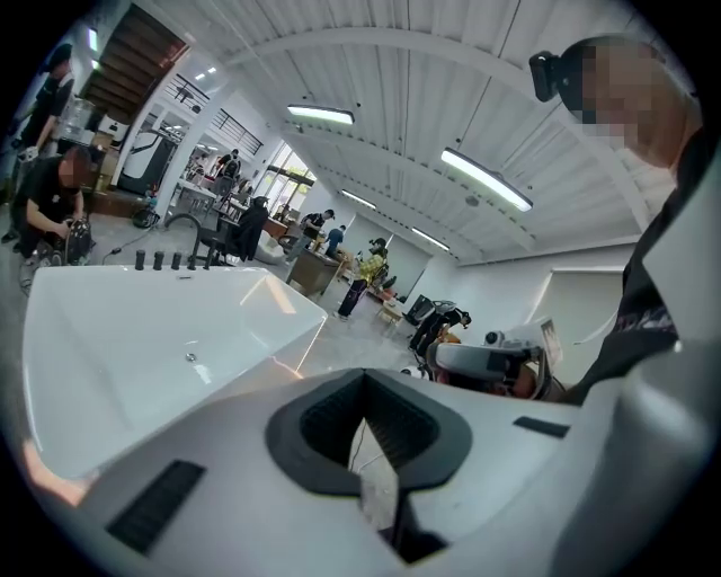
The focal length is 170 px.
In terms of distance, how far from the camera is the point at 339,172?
4.005 m

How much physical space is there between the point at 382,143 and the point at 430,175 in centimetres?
89.2

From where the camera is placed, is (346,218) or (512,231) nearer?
(512,231)

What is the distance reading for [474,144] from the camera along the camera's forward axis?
1.354m

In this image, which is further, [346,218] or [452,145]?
[346,218]

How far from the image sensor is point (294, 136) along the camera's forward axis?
2.912 meters

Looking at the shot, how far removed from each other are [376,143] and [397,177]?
868mm

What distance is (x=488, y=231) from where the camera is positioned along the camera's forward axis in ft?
9.377

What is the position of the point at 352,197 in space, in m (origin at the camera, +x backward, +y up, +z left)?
(-4.411, 2.403, 0.342)

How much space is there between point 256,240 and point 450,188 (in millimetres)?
2742

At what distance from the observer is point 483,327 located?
2808mm

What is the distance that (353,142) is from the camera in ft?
7.705

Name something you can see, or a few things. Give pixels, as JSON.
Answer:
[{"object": "drain stopper", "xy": [193, 357]}]

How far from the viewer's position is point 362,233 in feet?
14.816

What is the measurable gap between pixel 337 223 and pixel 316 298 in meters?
2.516

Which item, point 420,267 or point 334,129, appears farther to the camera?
point 420,267

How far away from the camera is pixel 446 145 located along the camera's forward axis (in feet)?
5.264

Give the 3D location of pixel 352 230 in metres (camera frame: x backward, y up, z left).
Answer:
(-4.543, 1.487, 0.338)
